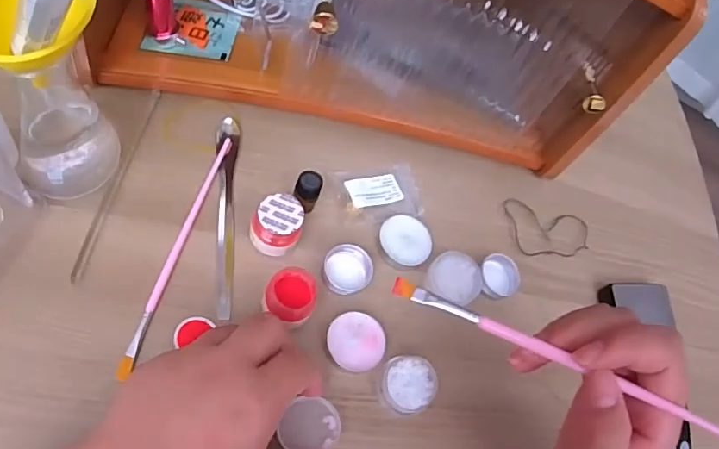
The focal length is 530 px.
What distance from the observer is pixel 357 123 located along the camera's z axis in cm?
37.5

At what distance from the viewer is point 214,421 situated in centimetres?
19.9

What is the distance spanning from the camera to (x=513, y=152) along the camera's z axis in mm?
386

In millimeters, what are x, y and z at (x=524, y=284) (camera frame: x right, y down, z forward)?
(114, 38, 351)

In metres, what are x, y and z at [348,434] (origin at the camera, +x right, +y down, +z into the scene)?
(-0.003, 0.117, 0.281)

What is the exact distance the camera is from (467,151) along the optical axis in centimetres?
38.0

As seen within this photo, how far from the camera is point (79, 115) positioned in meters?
0.287

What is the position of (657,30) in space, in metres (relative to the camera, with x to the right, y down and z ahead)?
(0.184, -0.119, 0.269)

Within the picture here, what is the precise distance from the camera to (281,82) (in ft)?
1.198

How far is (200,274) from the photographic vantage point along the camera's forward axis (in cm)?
29.5

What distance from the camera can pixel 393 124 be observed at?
37.5 centimetres

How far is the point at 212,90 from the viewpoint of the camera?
1.159 feet
